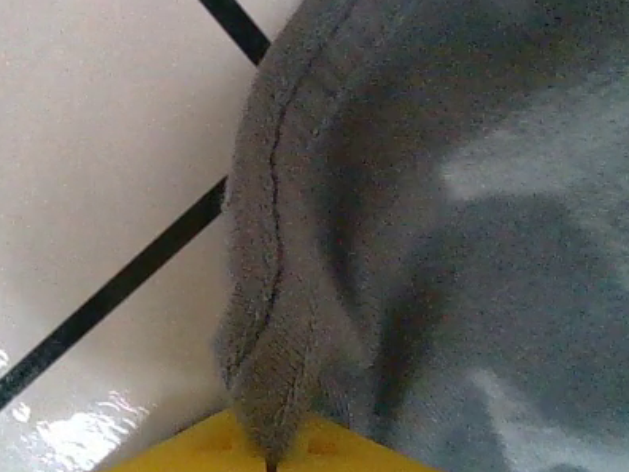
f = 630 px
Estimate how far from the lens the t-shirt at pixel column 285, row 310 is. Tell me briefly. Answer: Estimated at 9.1cm.
